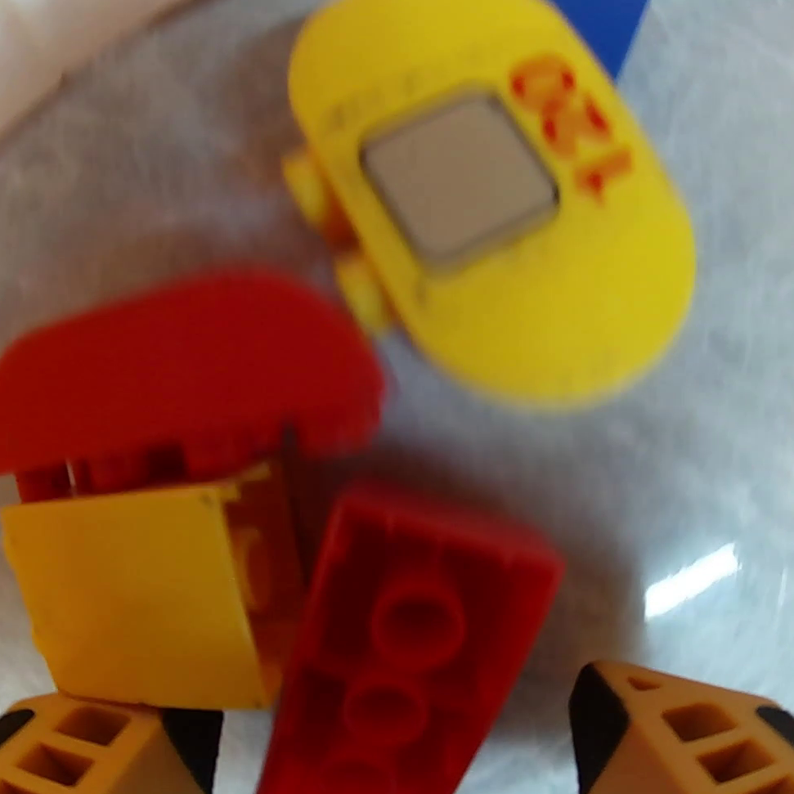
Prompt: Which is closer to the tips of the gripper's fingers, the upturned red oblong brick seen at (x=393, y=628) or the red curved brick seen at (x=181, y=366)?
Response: the upturned red oblong brick

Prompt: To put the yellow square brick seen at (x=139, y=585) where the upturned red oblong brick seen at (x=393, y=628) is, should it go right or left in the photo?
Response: right

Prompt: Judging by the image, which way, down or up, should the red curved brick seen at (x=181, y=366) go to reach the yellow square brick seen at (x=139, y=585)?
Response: down

